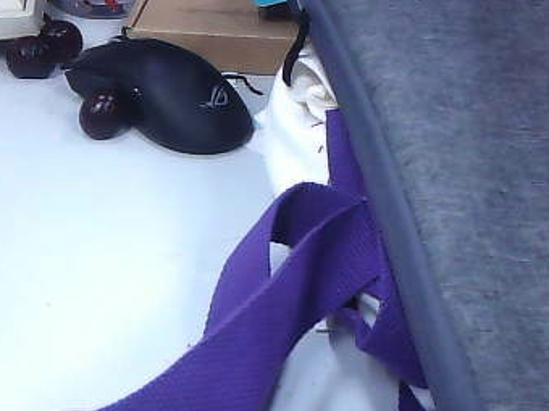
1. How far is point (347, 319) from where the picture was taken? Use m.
0.275m
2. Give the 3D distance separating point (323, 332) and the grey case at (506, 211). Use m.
0.099m
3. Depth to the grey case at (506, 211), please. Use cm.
22.7cm
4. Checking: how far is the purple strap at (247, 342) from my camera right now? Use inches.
8.6in
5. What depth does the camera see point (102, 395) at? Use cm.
26.8cm
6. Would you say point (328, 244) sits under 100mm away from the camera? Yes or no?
No
